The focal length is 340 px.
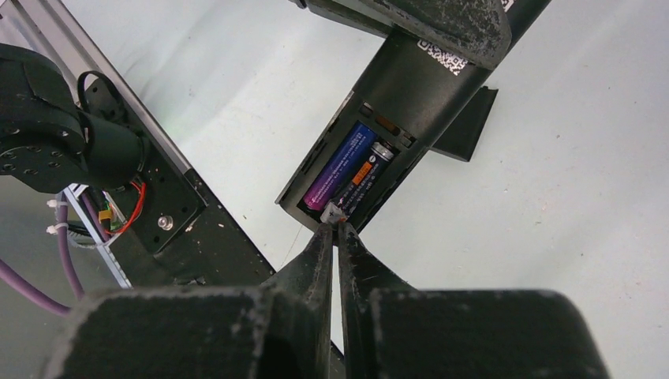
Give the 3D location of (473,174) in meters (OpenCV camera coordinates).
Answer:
(0.106, -0.013, 0.263)

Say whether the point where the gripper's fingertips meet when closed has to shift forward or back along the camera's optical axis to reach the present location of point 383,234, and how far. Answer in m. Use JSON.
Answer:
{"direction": "forward", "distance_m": 0.125}

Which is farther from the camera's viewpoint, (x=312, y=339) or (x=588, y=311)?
(x=588, y=311)

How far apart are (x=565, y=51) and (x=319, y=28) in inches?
8.04

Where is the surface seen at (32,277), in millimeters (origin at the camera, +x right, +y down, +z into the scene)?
(-325, 92, 358)

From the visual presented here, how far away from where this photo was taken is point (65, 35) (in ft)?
1.30

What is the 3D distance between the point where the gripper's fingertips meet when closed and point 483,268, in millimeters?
156

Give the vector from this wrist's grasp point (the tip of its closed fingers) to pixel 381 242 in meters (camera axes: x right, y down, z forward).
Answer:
(0.036, 0.025, 0.124)

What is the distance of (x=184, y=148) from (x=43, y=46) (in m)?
0.25

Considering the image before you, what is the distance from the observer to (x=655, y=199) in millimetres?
231

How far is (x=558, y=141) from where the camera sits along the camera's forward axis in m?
0.25

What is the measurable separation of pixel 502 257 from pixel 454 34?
19.0 cm

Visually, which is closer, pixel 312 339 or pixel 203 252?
pixel 312 339

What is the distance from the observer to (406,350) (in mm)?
31

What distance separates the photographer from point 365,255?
0.343 ft

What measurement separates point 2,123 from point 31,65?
0.06 m

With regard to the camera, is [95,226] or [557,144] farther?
[95,226]

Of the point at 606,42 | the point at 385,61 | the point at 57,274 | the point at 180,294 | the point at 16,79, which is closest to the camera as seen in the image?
the point at 180,294

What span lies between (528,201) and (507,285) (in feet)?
0.21

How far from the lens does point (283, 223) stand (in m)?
0.30

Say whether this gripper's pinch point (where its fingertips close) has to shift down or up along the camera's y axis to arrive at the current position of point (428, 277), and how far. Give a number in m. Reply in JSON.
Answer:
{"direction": "down", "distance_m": 0.050}

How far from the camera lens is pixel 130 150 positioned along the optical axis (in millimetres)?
311

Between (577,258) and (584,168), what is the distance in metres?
0.07

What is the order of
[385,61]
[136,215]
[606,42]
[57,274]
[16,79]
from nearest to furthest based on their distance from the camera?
1. [385,61]
2. [16,79]
3. [606,42]
4. [136,215]
5. [57,274]

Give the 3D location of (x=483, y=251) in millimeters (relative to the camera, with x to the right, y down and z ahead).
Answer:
(110, 45, 254)

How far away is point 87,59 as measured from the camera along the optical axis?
15.11 inches

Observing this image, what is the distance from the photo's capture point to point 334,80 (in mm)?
303
